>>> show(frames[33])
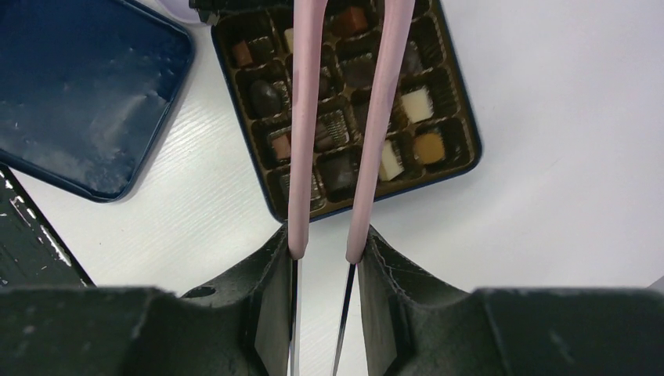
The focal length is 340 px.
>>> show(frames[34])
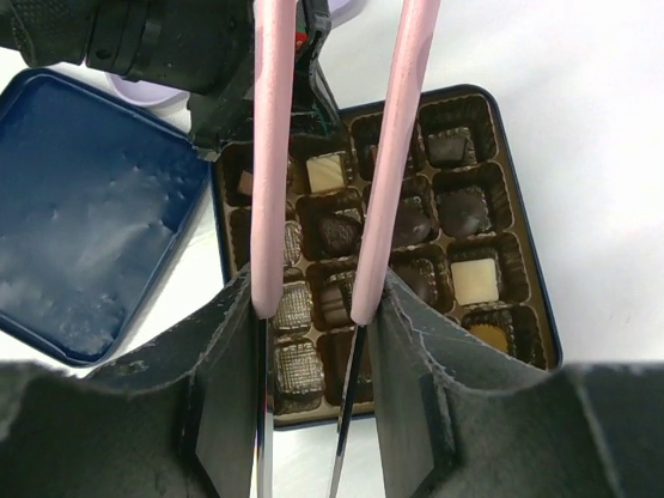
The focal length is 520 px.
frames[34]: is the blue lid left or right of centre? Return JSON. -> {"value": "left"}
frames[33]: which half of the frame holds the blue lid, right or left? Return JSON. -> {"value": "left"}
